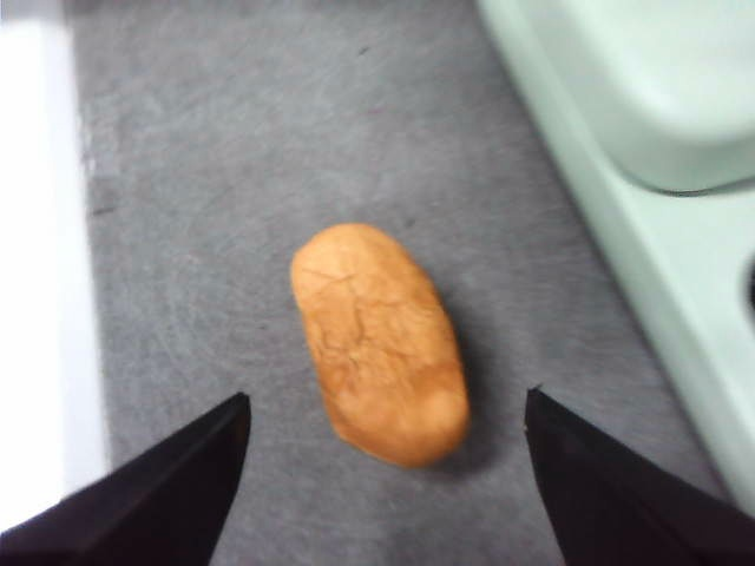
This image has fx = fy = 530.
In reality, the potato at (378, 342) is 50 millimeters wide.
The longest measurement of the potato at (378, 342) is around 89 millimeters.
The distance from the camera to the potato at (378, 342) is 176 millimeters.
